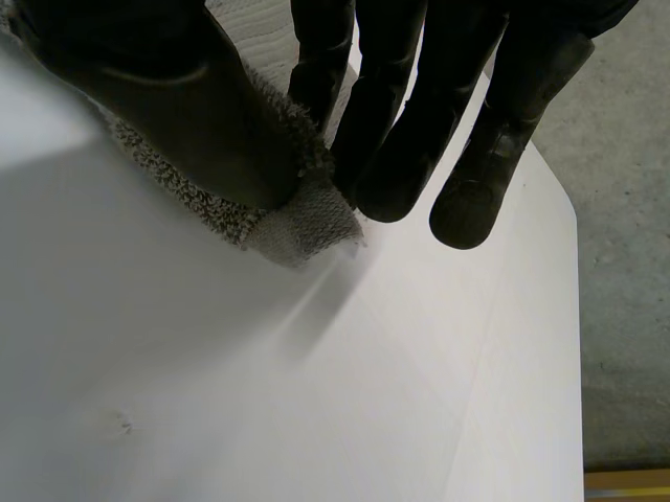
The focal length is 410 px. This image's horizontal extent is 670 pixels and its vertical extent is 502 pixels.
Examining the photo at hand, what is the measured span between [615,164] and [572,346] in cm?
36.6

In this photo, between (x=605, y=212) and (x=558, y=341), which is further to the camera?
(x=605, y=212)

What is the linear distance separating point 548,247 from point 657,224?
1.011ft

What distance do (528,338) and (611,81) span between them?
446 millimetres

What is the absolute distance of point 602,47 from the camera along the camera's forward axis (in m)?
0.54

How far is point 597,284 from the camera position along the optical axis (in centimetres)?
68.8

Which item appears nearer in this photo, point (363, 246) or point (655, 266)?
point (363, 246)

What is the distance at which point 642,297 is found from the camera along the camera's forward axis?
665 millimetres

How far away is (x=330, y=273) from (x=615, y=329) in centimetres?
73.8

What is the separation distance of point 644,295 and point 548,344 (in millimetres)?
474

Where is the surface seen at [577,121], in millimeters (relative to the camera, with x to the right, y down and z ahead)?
(354, -181, 588)

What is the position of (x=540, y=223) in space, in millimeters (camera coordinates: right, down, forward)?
(231, -27, 452)

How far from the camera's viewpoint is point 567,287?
43.4cm

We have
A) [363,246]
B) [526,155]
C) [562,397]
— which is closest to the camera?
[363,246]

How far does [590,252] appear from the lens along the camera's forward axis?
2.191 feet

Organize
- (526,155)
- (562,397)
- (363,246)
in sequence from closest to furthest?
1. (363,246)
2. (562,397)
3. (526,155)

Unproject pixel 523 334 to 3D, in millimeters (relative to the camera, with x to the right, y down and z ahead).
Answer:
(140, 63, 299)

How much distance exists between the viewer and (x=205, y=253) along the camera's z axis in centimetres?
14.3

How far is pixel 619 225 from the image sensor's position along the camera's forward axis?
2.063 feet

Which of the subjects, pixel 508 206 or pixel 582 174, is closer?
pixel 508 206

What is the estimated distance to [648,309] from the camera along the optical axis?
0.67 metres

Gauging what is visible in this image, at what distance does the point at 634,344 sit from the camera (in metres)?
0.71

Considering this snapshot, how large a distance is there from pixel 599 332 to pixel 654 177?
290 mm
